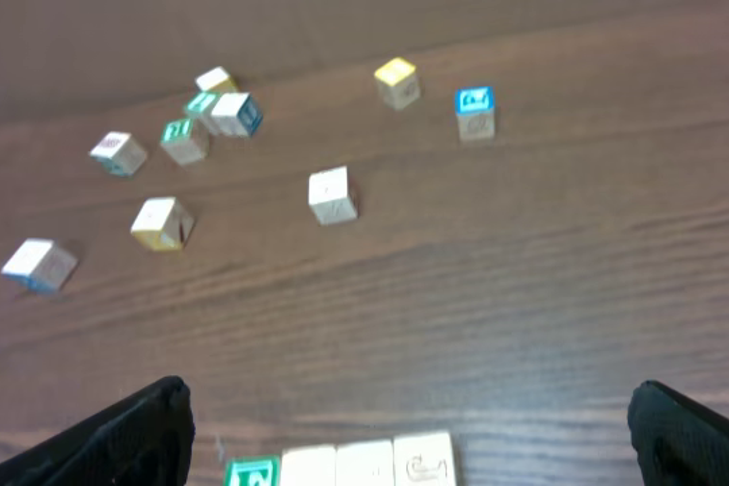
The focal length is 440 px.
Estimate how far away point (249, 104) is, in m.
0.431
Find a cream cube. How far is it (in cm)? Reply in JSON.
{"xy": [39, 265], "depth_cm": 35.1}
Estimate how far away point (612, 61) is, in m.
0.404
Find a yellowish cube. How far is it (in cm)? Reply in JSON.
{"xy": [396, 78], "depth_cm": 39.6}
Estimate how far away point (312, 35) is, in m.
0.465
